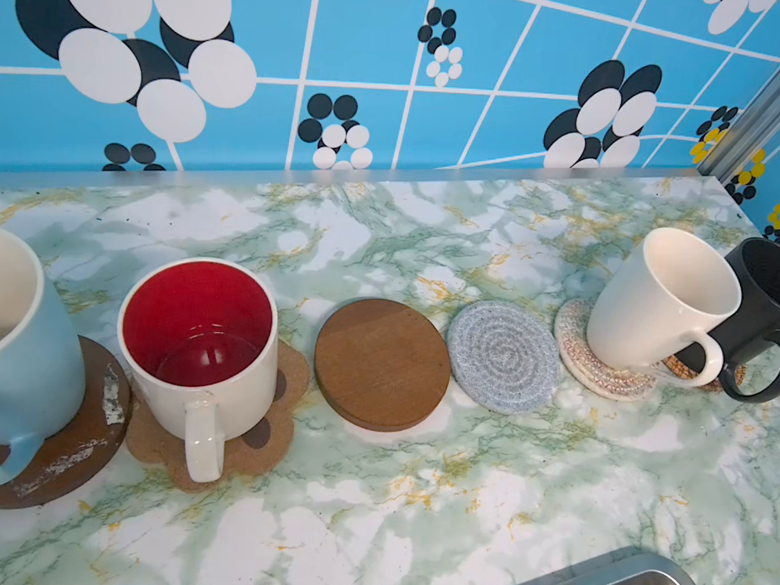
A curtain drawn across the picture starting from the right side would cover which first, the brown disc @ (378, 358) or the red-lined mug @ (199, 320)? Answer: the brown disc
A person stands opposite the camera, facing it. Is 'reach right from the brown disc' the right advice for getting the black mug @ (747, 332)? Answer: no
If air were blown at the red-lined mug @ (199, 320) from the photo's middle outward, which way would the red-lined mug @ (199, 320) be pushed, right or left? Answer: left
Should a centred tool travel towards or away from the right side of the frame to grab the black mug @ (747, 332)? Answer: towards
